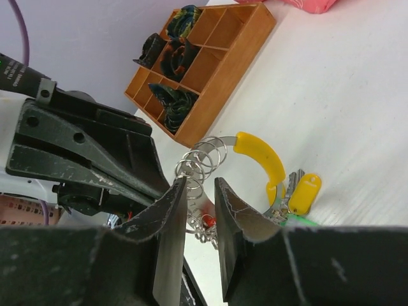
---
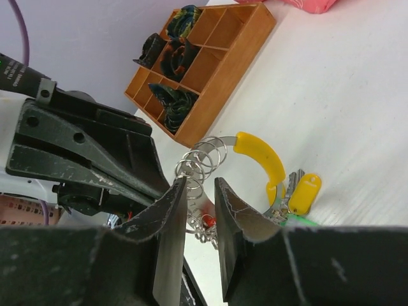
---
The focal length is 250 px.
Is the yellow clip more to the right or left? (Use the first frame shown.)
right

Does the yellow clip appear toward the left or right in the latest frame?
right

